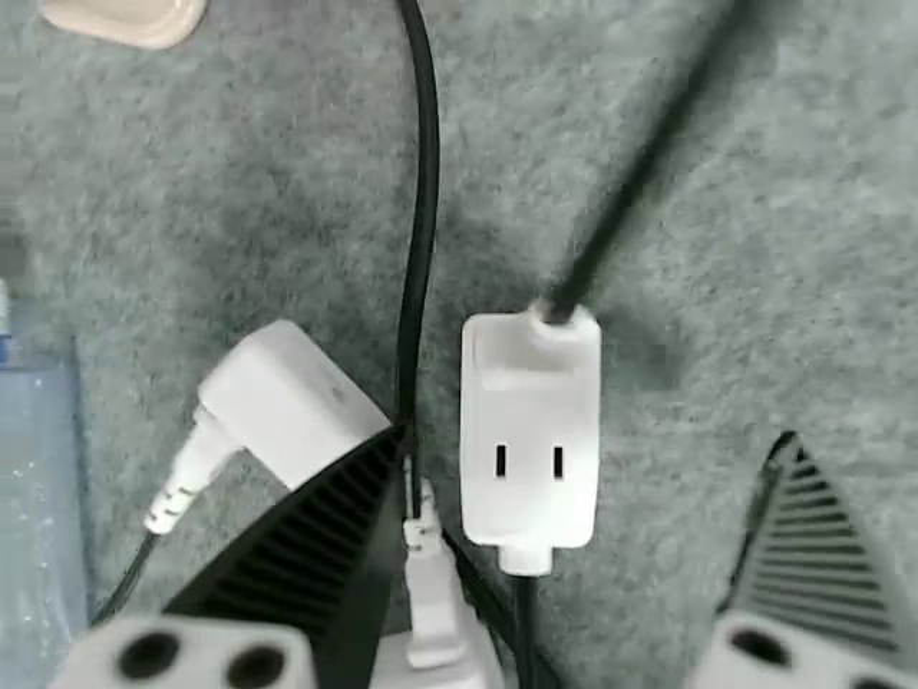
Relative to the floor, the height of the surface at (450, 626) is 0.027 m.
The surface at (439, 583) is 0.027 m above the floor.
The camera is 0.152 m above the floor.
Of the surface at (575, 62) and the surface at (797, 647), the surface at (575, 62) is lower.
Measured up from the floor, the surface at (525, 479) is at 0.031 m.
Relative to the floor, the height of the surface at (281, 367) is 0.034 m.
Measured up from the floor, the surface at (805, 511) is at 0.047 m.
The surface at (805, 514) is 0.047 m above the floor.
